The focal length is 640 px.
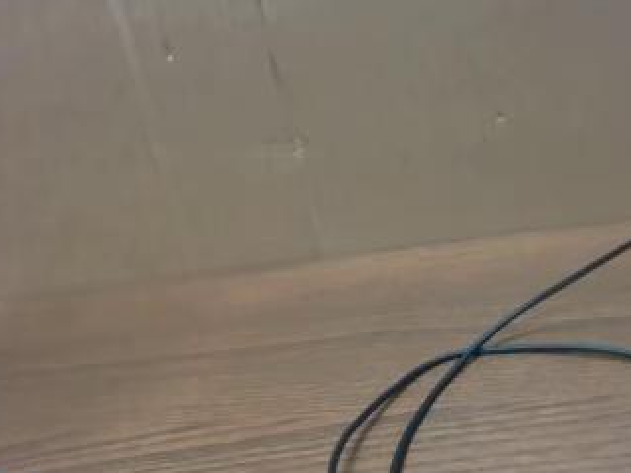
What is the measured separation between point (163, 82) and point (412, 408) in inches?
15.76

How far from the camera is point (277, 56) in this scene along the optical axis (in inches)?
23.53

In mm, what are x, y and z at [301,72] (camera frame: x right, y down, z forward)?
(-12, -149, 598)

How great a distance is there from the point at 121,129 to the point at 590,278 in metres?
0.462

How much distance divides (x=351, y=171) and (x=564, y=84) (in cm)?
20.6

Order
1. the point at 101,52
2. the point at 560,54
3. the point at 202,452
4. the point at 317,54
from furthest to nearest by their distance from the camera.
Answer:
the point at 101,52
the point at 317,54
the point at 560,54
the point at 202,452

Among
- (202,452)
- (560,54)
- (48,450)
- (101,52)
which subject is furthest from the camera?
(101,52)

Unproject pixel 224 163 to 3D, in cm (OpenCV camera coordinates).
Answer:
(-8.9, -7.1, 64.7)

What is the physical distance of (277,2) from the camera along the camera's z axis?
0.580 meters

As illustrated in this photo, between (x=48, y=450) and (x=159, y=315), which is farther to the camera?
(x=159, y=315)

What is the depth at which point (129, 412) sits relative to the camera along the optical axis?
47.9 centimetres

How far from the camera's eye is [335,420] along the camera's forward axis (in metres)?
0.412

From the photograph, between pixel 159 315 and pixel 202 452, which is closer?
pixel 202 452

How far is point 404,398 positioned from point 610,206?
0.301 m

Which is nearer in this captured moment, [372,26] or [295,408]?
[295,408]

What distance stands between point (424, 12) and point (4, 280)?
1.808ft

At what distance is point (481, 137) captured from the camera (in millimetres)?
583

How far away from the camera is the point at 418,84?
22.79 inches

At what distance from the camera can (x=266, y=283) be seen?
0.633m

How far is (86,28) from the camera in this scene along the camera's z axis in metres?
0.627

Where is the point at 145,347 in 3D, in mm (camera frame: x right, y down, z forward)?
(-150, 99, 573)

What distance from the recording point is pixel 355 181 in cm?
62.4

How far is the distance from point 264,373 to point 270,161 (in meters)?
0.232
